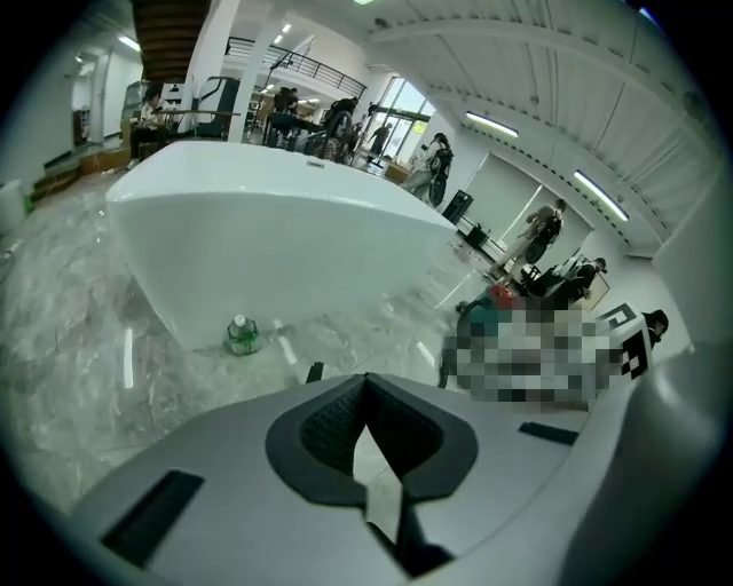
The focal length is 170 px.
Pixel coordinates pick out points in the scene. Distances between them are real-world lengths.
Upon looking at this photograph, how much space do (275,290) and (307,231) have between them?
232 millimetres

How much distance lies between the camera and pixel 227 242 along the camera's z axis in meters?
0.340

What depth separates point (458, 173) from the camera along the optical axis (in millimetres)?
3942

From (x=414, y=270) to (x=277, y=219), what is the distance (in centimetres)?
89.3

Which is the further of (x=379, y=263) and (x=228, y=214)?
(x=379, y=263)

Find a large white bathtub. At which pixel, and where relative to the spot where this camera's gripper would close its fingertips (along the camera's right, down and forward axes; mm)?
[288,242], offset (-219, -188, 337)

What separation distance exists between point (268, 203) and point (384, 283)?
737 mm

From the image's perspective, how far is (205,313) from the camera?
0.425 m

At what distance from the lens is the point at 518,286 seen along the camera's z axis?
3346 millimetres

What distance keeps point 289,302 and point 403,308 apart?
2.576 ft

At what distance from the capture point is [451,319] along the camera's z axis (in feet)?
4.398

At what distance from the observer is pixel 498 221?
12.535ft

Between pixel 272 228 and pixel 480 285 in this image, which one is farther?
pixel 480 285

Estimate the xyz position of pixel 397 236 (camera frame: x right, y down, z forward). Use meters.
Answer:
(0.143, -0.235, 0.722)

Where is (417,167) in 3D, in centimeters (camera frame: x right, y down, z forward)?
(79.5, -186.9, 224.9)

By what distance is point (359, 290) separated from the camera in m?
0.879

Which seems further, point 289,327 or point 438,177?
point 438,177

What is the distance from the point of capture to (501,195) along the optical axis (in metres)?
3.554
